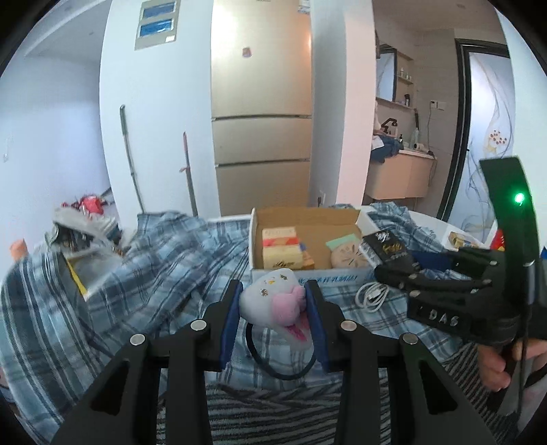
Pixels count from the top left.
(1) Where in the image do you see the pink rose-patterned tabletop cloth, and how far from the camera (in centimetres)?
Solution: I don't see any pink rose-patterned tabletop cloth in this image.
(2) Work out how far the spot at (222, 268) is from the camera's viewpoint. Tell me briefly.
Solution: About 33.7 centimetres.
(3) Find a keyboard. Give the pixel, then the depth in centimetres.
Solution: I can't answer that: there isn't a keyboard in the photo.
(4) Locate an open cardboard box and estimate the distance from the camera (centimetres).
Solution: (342, 218), 45.2 centimetres
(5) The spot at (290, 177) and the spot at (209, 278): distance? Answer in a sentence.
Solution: They're about 94.6 centimetres apart.
